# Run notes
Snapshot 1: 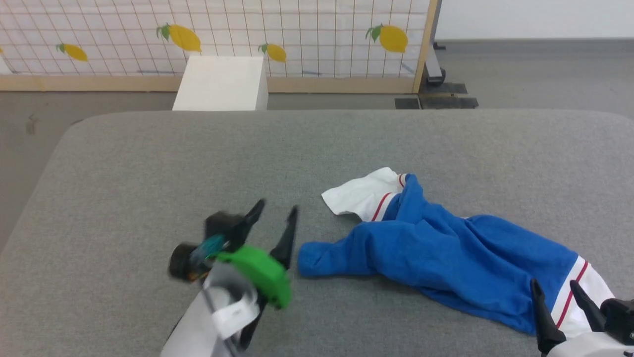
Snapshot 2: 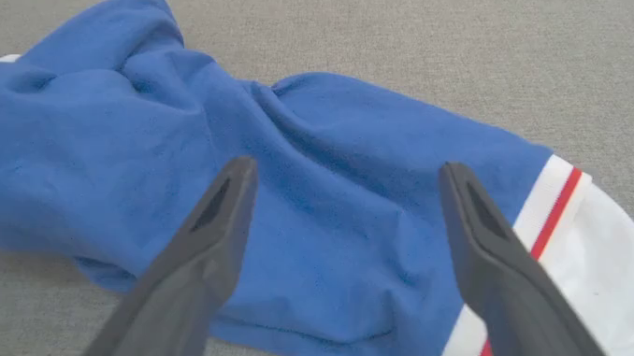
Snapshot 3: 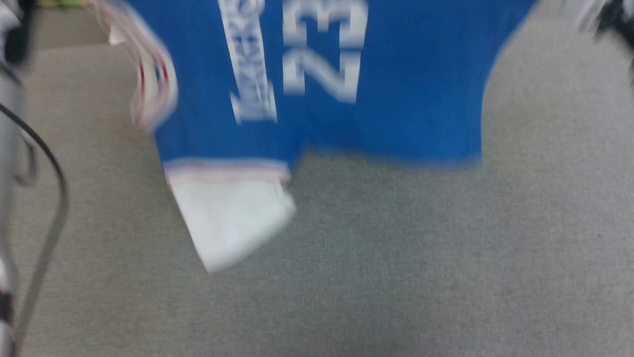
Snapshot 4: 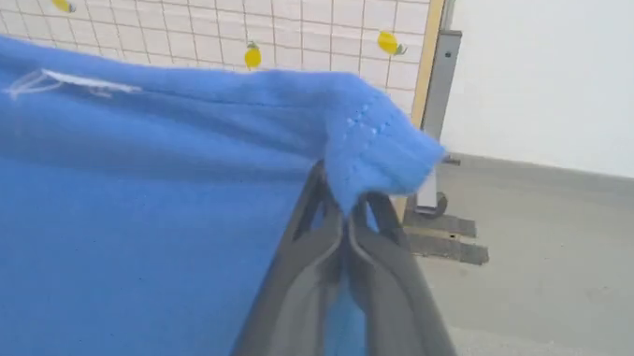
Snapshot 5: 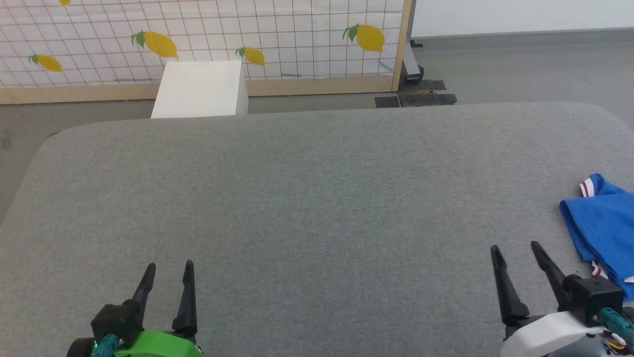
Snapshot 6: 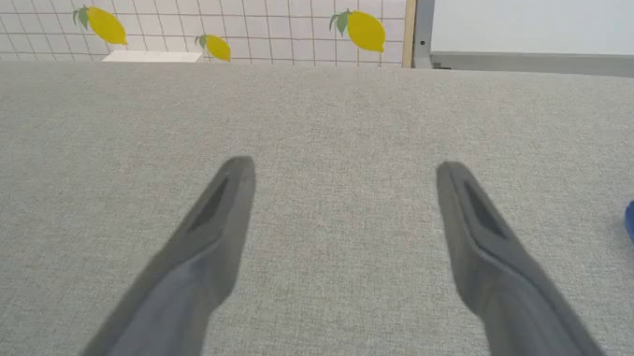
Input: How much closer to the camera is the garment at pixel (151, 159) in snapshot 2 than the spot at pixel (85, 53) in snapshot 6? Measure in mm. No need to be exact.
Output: 804
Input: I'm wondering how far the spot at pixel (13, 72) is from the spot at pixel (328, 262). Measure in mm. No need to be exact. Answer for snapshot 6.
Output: 408
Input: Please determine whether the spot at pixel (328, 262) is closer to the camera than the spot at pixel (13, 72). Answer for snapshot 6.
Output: yes
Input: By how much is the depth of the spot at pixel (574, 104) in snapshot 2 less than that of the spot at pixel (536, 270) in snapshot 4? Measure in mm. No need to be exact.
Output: 534
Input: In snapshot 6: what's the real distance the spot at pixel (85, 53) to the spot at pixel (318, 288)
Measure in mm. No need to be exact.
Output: 953
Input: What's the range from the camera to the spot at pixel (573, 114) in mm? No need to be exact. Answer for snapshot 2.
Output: 264
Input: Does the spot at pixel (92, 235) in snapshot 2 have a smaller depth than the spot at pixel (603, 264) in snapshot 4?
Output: yes
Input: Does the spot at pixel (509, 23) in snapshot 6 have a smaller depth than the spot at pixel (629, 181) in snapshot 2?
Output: no
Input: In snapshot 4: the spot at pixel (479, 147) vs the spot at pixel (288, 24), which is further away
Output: spot at pixel (479, 147)
